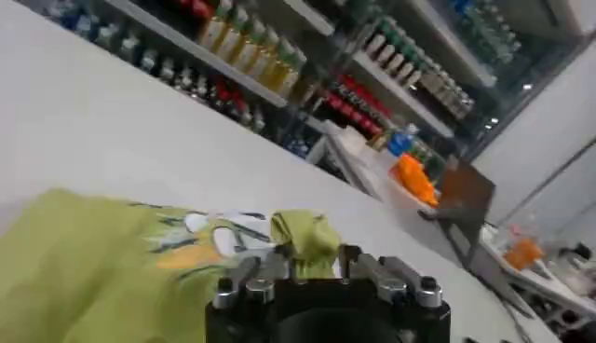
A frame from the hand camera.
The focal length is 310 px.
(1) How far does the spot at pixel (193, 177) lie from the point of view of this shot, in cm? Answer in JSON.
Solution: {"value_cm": 37.5}
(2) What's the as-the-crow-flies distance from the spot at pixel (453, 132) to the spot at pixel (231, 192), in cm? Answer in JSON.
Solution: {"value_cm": 179.0}
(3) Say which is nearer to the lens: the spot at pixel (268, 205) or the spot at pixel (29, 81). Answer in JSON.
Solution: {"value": "spot at pixel (29, 81)"}
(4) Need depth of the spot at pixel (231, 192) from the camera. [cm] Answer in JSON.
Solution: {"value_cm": 40.2}
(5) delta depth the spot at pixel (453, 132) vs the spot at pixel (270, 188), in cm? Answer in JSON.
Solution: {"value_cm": 136.2}
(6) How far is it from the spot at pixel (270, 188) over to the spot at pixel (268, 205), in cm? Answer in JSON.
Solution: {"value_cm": 4.7}
